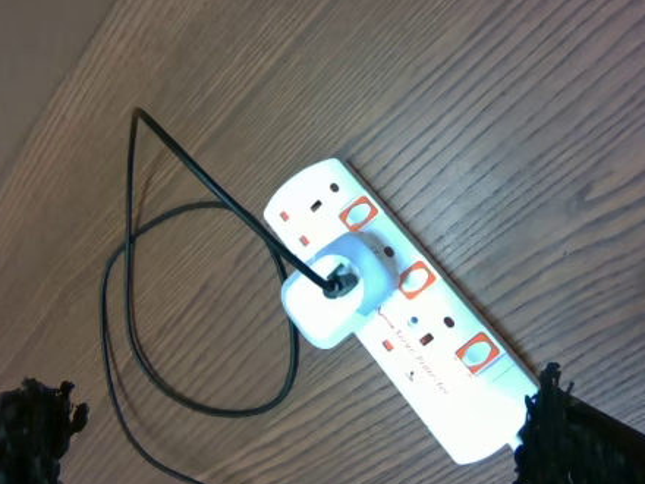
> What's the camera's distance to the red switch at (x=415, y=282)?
29.4 centimeters
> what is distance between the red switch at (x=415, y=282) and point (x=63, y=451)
22.9 centimeters
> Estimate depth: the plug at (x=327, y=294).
25.5 centimeters
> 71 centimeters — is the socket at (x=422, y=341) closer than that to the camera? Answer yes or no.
Yes
